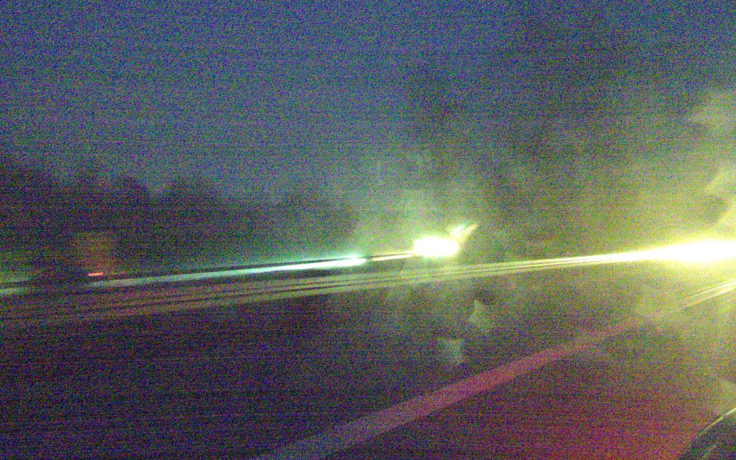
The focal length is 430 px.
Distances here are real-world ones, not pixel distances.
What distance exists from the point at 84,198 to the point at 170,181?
10.5 m

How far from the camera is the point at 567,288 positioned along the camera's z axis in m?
11.1

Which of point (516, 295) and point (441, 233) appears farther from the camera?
point (441, 233)

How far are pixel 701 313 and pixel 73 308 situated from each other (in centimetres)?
1006

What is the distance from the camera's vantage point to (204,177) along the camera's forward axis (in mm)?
55757

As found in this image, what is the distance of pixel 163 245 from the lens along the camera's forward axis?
178ft

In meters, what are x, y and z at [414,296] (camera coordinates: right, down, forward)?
(0.93, 1.28, 8.59)

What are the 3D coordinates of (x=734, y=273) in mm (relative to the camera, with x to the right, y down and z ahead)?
(13287, 1504, 15614)

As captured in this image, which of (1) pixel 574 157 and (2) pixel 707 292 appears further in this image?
(1) pixel 574 157

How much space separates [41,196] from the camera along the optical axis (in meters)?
44.1

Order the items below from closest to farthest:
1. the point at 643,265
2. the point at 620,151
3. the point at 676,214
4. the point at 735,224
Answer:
the point at 643,265
the point at 676,214
the point at 735,224
the point at 620,151

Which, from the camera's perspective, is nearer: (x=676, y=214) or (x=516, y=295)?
(x=516, y=295)

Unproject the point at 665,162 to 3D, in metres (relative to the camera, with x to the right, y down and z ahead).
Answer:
(32.45, -7.07, 46.75)

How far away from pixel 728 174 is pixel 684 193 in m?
19.0

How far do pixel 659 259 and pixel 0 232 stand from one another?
35.7 meters

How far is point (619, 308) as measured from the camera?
8.32 meters

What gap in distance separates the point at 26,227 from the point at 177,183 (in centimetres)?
2986

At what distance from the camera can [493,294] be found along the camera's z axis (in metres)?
10.00

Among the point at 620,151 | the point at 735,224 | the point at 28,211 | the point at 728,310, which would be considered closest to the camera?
the point at 728,310

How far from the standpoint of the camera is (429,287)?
1003cm

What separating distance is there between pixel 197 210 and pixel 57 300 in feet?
185

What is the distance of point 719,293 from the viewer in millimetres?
10401

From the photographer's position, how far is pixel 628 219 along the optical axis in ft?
158
